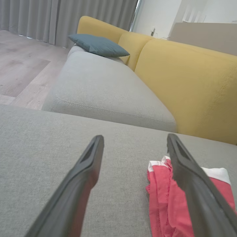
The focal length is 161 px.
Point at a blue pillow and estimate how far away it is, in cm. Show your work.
Pixel: (98, 45)
Edge pixels: (68, 36), (129, 54)
Size in pixels = √((129 − 68)² + (54 − 36)²) = 64 px
True size ≈ 65.4 cm
Depth = focal length × true size ÷ size in pixels = 161 × 65.4 ÷ 64 = 164.5 cm
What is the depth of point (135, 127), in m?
0.47
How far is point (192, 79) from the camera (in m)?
0.77
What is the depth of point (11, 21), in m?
2.80
